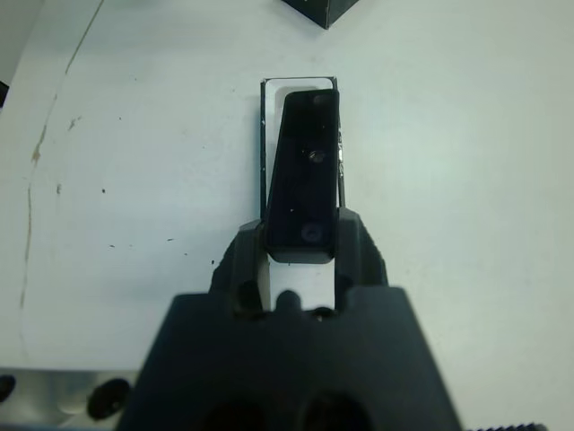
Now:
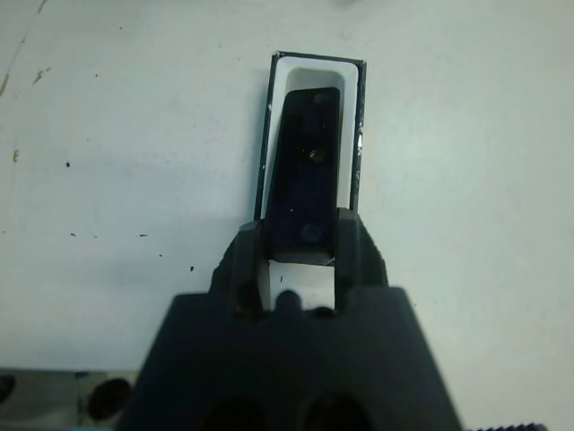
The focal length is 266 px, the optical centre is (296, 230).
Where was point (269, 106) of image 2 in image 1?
[263, 121]
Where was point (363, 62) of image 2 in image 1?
[334, 78]
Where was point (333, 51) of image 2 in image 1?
[311, 72]
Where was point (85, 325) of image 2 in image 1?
[125, 323]
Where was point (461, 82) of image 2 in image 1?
[426, 80]
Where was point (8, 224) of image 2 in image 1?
[55, 245]
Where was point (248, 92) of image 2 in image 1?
[244, 115]
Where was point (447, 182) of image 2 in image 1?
[425, 165]
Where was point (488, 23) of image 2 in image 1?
[443, 27]
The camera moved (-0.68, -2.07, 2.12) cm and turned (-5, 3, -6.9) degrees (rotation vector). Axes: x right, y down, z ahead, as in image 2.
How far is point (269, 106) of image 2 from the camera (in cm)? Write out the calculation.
Match in image 1: (263, 121)
Lens distortion: small
Corrected for the turn = (263, 121) rotated by (5, -3, 6.9) degrees = (263, 88)
Disparity in y = 88 - 106 = -18 px
Pixels from centre = 88 - 230 = -142 px
Depth = (focal length × move down - pixels from centre × move ahead) / disparity = (266 × (-2.07) - (-142) × 2.12) / (-18) = (-550.62 - (-301.04)) / (-18) = -249.58 / (-18) = 13.9 cm
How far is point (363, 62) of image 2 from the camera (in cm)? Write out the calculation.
Match in image 1: (334, 78)
Lens distortion: small
Corrected for the turn = (334, 78) rotated by (5, -3, 6.9) degrees = (342, 52)
Disparity in x = 342 - 363 = -21 px
Pixels from centre = 342 - 296 = 46 px
Depth = (focal length × move right - pixels from centre × move ahead) / disparity = (266 × (-0.68) - 46 × 2.12) / (-21) = (-180.88 - 97.52) / (-21) = -278.4 / (-21) = 13.3 cm
